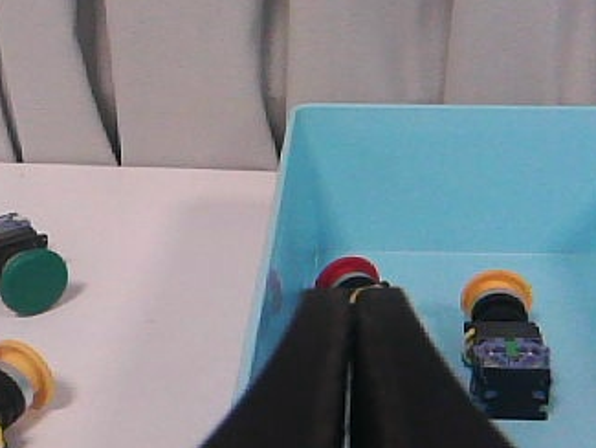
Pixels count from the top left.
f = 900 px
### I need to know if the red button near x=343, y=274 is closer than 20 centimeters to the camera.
No

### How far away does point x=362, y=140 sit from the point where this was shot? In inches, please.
21.7

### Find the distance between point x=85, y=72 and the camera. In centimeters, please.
67.9

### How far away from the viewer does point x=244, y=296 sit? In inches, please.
21.9

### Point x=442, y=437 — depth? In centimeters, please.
8.0

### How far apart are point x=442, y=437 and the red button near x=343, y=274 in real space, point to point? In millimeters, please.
417

